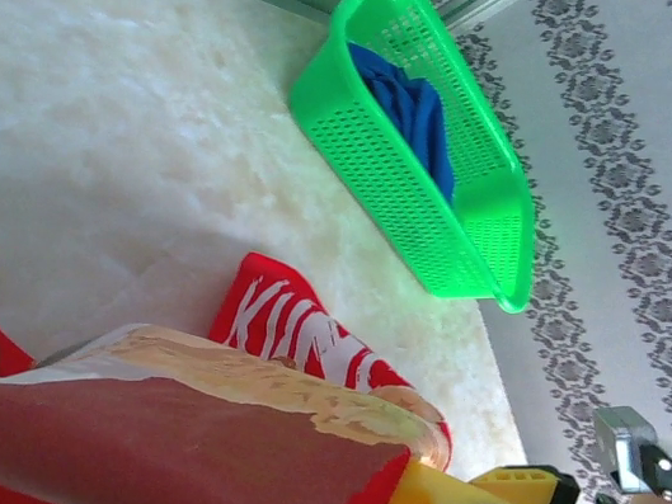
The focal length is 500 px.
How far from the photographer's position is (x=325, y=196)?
1.645ft

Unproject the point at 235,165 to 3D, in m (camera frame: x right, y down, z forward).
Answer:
(-0.084, -0.072, 0.416)

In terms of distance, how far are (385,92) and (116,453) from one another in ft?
1.664

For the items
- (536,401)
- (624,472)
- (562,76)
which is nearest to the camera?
(624,472)

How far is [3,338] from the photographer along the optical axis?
0.245 meters

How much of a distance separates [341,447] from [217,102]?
389 mm

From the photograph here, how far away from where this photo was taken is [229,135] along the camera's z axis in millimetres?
422

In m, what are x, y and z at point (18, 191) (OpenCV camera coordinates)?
(-0.181, -0.035, 0.276)

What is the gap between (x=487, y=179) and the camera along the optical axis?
0.708 metres

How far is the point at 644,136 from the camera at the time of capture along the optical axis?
634mm

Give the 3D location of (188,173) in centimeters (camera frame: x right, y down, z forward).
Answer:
(-11.1, -5.9, 37.5)

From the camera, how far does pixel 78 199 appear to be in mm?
302

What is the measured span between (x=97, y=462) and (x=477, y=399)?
0.619m

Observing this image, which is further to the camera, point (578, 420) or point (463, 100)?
point (578, 420)

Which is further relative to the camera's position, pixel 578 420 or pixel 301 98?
pixel 578 420

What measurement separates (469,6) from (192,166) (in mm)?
525

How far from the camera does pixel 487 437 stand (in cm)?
61.6

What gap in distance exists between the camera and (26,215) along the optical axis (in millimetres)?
275

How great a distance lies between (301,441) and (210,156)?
1.134 ft

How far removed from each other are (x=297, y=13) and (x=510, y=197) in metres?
0.363

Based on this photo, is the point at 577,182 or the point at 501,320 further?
the point at 501,320

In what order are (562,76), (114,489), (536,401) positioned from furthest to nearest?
(536,401), (562,76), (114,489)

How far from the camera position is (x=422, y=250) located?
541 mm
